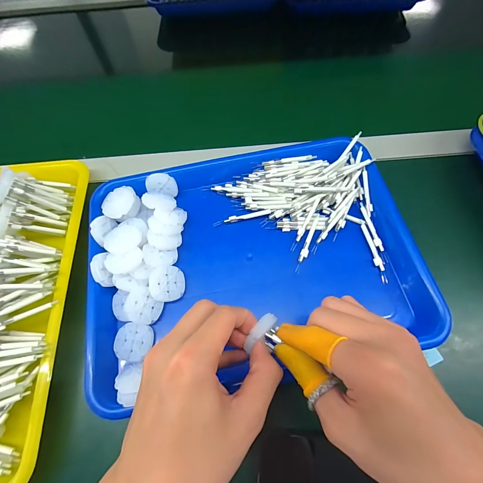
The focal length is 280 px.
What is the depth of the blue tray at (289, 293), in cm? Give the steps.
Edge pixels: (84, 390), (448, 307)
Actual span ≈ 39.6 cm
Span in the image = sqrt((448 - 84)^2 + (390 - 307)^2) = 373 px
Distance from the camera = focal length * actual span / span in the image = 280 * 39.6 / 373 = 29.7 cm
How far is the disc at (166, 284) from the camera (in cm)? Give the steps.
Edge pixels: (148, 284), (185, 284)
Actual span ≈ 3.7 cm
Span in the image = 185 - 148 = 37 px
Distance from the camera = focal length * actual span / span in the image = 280 * 3.7 / 37 = 28.0 cm
